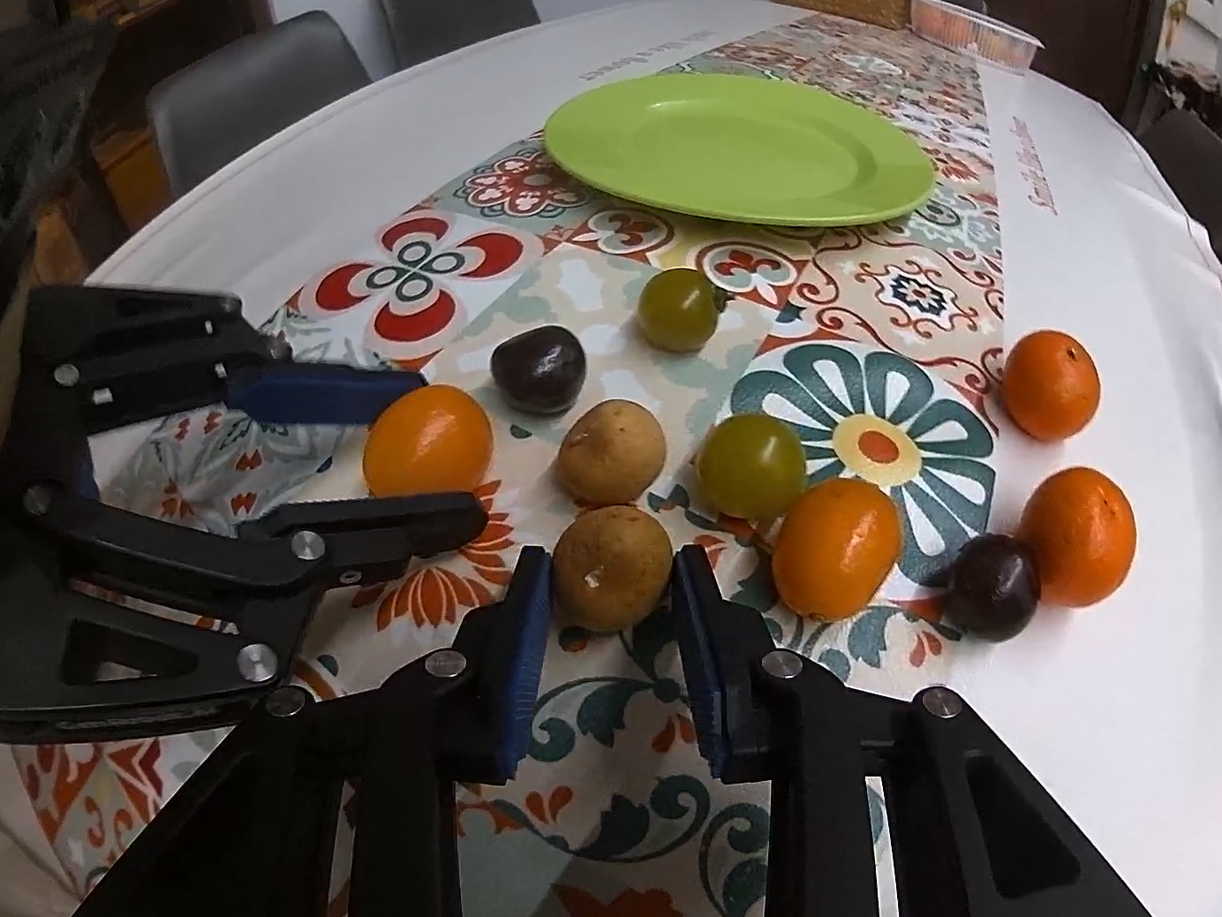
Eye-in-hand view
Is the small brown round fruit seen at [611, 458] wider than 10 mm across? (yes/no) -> Yes.
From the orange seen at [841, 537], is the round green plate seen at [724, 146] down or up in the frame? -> Up.
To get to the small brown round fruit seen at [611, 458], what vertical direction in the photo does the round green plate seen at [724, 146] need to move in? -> Down.
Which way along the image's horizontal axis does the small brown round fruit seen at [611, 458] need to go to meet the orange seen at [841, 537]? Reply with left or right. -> Right.
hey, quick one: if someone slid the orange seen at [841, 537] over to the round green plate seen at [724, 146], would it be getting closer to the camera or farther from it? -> Farther.
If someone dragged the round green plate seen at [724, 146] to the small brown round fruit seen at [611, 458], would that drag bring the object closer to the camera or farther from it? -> Closer.
